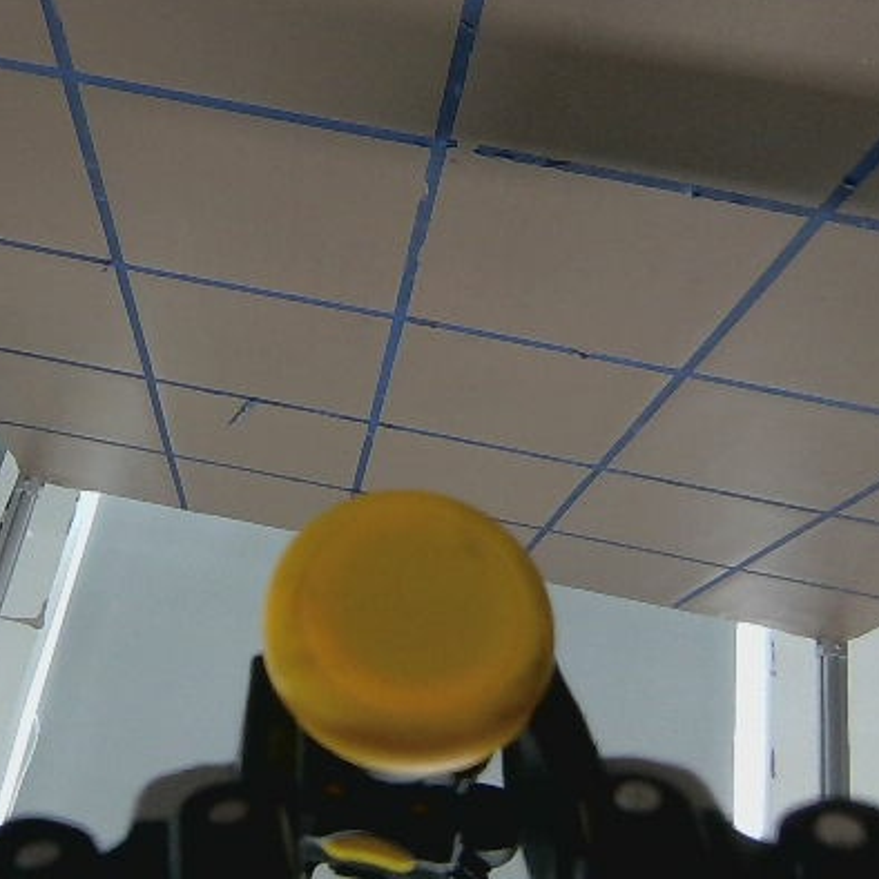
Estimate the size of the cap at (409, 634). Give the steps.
True size ≈ 3.8 cm
Endpoints: (266, 634), (552, 634)
Apparent size = 552 − 266 = 286 px
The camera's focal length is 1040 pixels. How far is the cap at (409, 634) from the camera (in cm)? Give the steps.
Distance = focal length × true size ÷ apparent size = 1040 × 3.8 ÷ 286 = 13.8 cm
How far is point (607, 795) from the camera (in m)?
0.114
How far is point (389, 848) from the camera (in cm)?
14.2
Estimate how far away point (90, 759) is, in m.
2.006
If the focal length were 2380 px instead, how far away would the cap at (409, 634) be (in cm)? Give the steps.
Distance = focal length × true size ÷ apparent size = 2380 × 3.8 ÷ 286 = 31.6 cm
